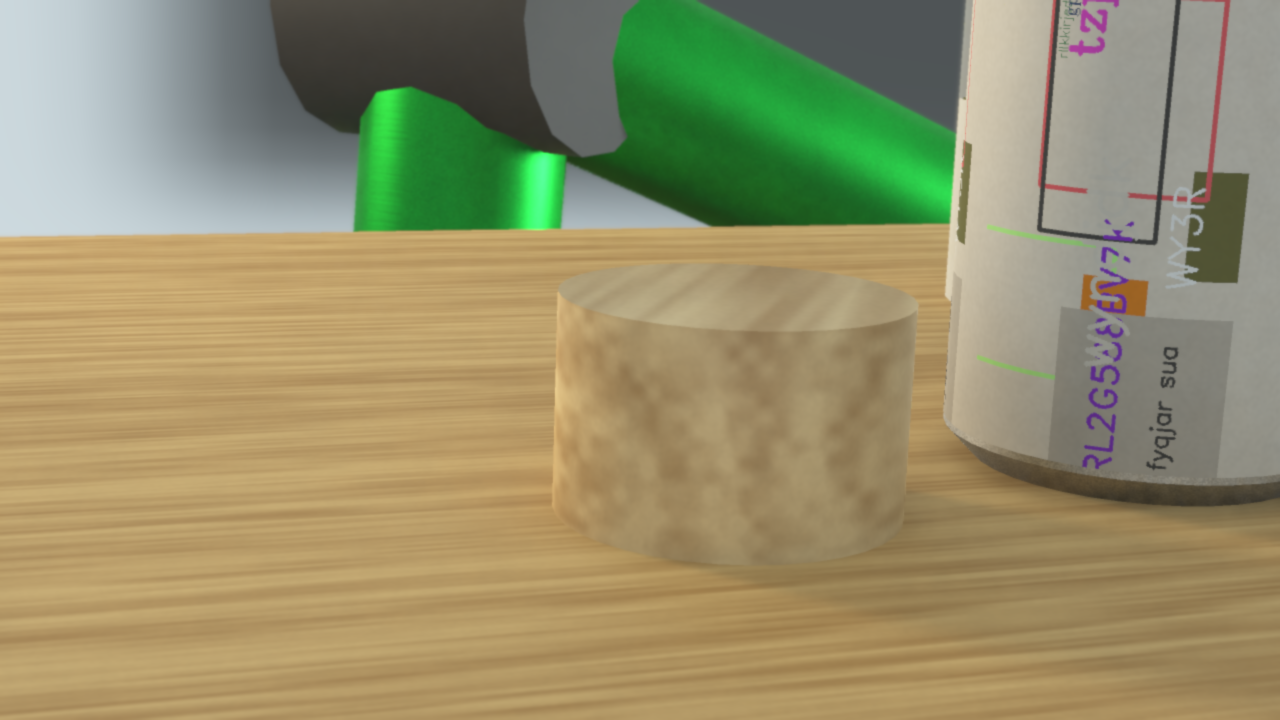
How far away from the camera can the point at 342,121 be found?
0.575 metres

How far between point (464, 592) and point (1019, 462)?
0.082 m

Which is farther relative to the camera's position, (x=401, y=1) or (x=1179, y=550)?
(x=401, y=1)

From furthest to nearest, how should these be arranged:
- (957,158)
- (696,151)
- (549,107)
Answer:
(696,151) → (549,107) → (957,158)

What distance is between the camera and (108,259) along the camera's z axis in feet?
1.264

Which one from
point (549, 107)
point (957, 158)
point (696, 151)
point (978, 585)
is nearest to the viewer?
point (978, 585)

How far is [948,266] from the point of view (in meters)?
0.376

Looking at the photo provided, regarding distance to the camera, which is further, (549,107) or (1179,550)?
(549,107)

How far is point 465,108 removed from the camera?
538mm

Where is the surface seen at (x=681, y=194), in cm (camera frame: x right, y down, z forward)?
(1.3, -5.2, 59.0)

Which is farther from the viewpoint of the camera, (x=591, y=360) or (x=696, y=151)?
(x=696, y=151)

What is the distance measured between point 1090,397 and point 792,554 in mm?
49

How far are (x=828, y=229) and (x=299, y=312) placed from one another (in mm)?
165

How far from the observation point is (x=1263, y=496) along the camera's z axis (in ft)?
0.789

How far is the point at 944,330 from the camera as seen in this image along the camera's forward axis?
1.129 feet

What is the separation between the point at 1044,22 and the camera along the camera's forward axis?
0.759 ft

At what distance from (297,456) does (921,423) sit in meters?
0.092

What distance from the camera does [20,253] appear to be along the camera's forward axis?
15.30 inches

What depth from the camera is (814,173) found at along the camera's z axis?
0.591 metres

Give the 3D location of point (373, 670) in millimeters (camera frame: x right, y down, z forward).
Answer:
(-25, 29, 176)

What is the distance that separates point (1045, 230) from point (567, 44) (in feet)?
1.028

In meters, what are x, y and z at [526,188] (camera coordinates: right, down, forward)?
(-0.033, -0.051, 0.551)
